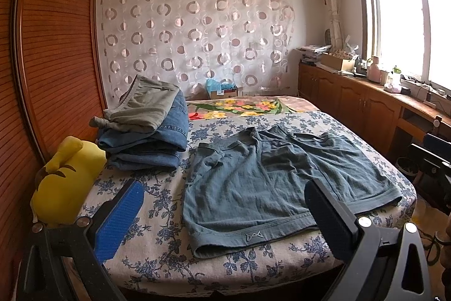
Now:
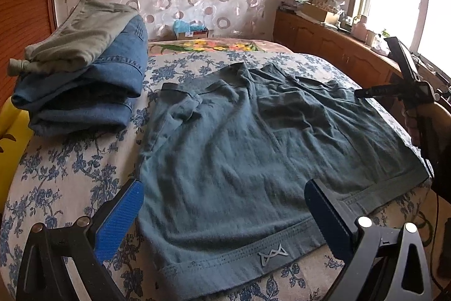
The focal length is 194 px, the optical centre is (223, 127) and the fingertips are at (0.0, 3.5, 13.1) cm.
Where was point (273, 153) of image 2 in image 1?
[265, 185]
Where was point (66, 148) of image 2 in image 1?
[134, 178]
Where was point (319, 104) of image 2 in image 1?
[304, 153]
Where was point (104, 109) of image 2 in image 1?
[163, 157]
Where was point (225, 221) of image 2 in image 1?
[230, 217]
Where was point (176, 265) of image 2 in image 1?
[200, 232]
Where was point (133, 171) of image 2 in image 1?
[181, 192]
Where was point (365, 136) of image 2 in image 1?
[340, 173]
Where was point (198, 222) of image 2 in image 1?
[215, 217]
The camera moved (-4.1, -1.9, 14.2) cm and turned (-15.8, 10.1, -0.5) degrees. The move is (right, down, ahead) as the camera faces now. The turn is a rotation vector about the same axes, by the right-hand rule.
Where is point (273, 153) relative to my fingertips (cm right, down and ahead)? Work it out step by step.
In image 1: (265, 185)
Lens distortion: small
Corrected for the turn = (265, 185) rotated by (15.8, -10.1, 0.5) degrees = (229, 129)
Shift in x = 229 - 273 = -44 px
Pixels from centre = 229 - 223 = 6 px
Depth = (focal length · move right - pixels from centre · move ahead) / shift = (194 · (-4.1) - 6 · 14.2) / (-44) = (-795.4 - 85.2) / (-44) = -880.6 / (-44) = 20.0 cm
Right of the camera = (x - centre x) · depth / focal length = (273 - 223) · 20.0 / 194 = 5.2 cm
Down from the camera = (y - centre y) · depth / focal length = (153 - 127) · 20.0 / 194 = 2.7 cm
Offset = (right, down, depth) - fingertips = (5.2, 2.7, 20.0) - (0.0, 3.5, 13.1) = (5.2, -0.8, 6.9) cm
Would closing now pinch that exact spot? no
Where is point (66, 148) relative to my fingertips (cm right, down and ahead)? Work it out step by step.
In image 1: (134, 178)
Lens distortion: too large to triangulate
Depth by eye ≈ 17.9 cm
Right of the camera ≈ -19.3 cm
Down from the camera ≈ 2.5 cm
Offset = (right, down, depth) - fingertips = (-19.3, 2.5, 17.9) - (0.0, 3.5, 13.1) = (-19.3, -1.0, 4.8) cm
Would closing now pinch that exact spot? no
